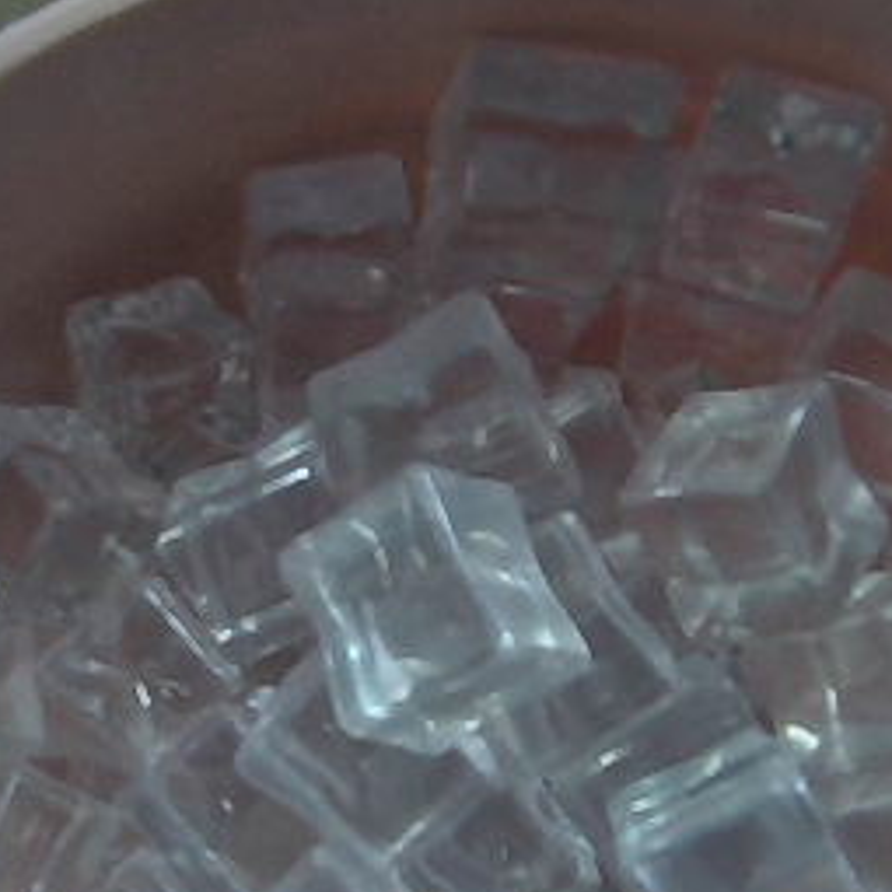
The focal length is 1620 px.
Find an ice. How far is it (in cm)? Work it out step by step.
Pixel: (421, 582)
Edge pixels: (371, 489), (480, 720)
Span in the image = sqrt((480 - 371)^2 + (720 - 489)^2) = 255 px
Real span ≈ 2.8 cm
Depth = focal length * real span / span in the image = 1620 * 2.8 / 255 = 17.8 cm
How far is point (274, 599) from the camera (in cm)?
19.9
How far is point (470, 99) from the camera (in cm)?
17.9
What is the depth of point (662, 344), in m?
0.192
